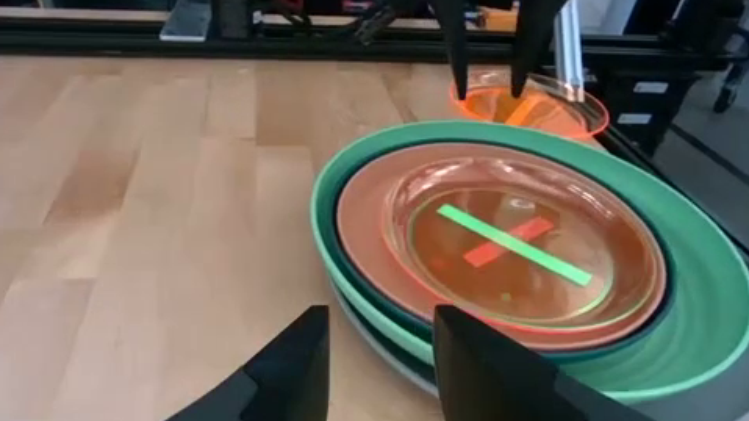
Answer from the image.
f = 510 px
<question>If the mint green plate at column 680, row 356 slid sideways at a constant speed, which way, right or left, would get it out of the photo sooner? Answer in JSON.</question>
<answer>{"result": "right"}</answer>
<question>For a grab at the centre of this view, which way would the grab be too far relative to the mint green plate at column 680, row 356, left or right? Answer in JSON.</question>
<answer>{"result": "left"}</answer>
